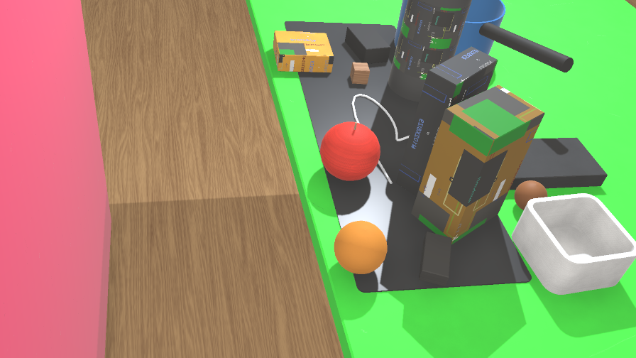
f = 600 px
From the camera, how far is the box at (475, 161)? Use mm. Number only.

622

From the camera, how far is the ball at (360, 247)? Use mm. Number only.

610

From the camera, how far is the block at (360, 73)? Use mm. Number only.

923

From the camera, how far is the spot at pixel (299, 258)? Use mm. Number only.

1793

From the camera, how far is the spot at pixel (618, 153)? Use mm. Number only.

890

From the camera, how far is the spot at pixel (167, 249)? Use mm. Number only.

1754

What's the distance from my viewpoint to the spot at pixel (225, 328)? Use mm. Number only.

1580

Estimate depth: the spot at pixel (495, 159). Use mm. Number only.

628

